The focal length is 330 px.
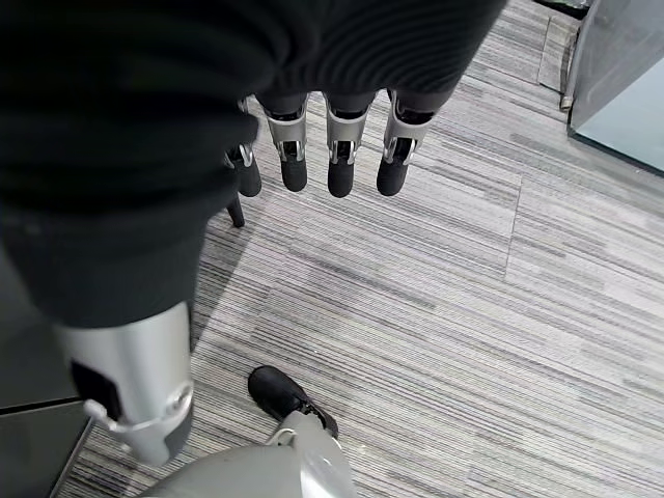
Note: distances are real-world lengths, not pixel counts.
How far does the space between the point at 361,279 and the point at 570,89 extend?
2.687 ft

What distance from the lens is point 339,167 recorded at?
17.0cm

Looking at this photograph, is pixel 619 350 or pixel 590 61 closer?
pixel 619 350

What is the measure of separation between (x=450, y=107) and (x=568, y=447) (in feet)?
2.646

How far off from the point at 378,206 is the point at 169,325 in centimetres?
71.2

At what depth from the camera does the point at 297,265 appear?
2.259ft

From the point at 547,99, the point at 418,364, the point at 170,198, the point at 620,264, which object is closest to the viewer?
the point at 170,198

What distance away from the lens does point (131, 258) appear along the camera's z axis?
60mm

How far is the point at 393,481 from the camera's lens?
57.7 centimetres

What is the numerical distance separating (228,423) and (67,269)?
2.010 ft

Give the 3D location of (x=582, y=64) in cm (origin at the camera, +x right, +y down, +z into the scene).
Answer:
(72.8, -53.7, 87.6)

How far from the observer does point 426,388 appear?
62.7 cm

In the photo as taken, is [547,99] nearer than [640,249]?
No

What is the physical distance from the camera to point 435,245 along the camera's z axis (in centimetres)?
72.7

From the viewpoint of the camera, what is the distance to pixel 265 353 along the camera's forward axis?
24.70 inches

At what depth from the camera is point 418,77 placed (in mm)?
72

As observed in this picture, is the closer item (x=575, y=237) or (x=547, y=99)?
(x=575, y=237)

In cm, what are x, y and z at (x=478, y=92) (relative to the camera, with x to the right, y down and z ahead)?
(44.8, -46.2, 88.8)

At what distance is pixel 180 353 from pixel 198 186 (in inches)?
1.66

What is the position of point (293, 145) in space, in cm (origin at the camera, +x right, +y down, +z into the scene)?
(-0.9, -5.0, 13.9)

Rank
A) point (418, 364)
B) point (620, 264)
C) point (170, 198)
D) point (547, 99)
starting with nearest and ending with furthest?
1. point (170, 198)
2. point (418, 364)
3. point (620, 264)
4. point (547, 99)

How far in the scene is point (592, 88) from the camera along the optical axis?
812 millimetres

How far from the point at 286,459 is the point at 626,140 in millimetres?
1092
